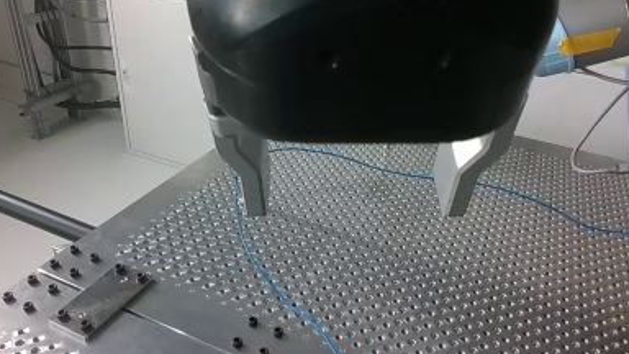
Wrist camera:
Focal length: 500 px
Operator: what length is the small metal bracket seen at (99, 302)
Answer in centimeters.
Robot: roughly 9.7 centimeters
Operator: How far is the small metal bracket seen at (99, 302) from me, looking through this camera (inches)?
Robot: roughly 20.6 inches
